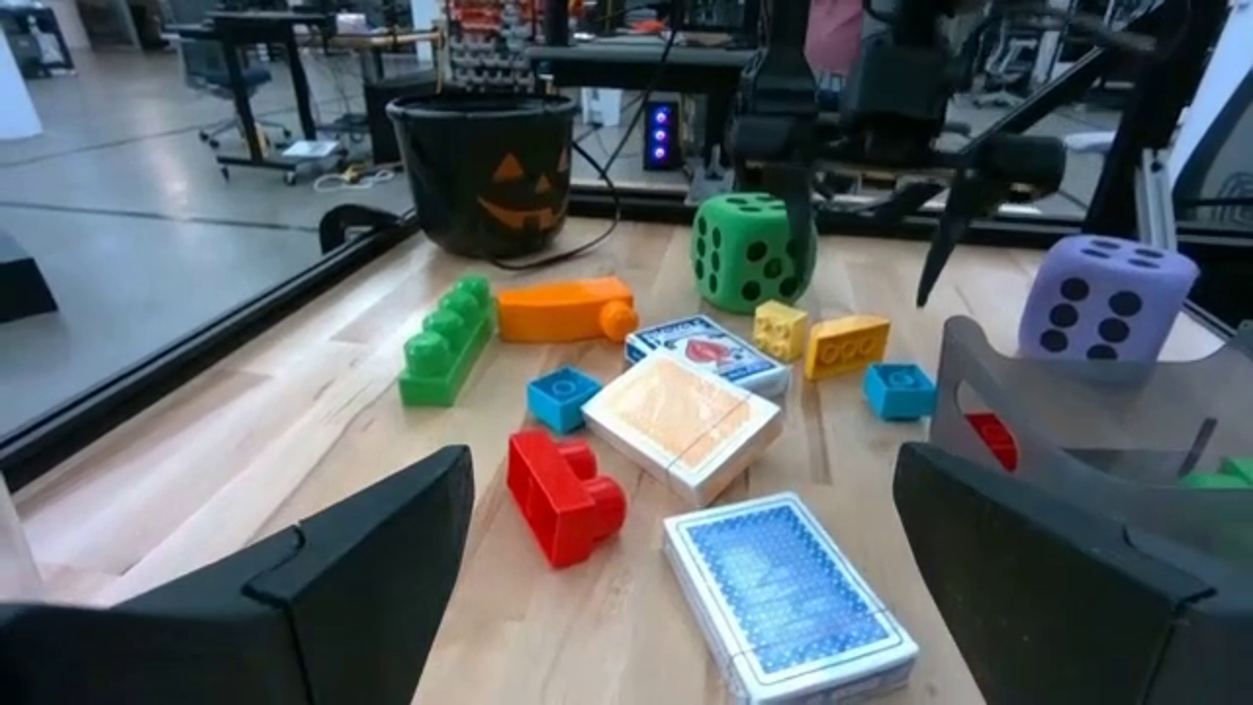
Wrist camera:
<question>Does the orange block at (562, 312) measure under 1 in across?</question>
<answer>No.</answer>
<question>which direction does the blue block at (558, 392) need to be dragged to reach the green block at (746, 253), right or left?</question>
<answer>right</answer>
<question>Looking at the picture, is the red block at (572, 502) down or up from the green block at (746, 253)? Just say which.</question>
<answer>down</answer>
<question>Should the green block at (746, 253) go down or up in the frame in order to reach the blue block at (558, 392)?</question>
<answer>down</answer>
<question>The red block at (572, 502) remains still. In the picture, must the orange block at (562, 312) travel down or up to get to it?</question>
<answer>down</answer>
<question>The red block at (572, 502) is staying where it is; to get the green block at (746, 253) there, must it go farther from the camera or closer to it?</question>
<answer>closer</answer>
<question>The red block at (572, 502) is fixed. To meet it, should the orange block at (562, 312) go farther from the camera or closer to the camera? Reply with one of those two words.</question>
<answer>closer</answer>
